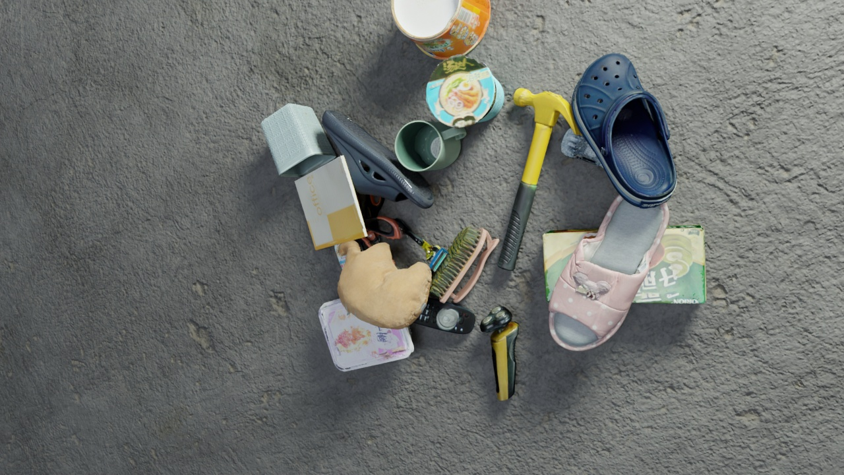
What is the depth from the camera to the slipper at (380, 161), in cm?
107.1
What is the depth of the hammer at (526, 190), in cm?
99.7
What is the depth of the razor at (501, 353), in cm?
105.7
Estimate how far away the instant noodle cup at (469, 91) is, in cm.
97.8
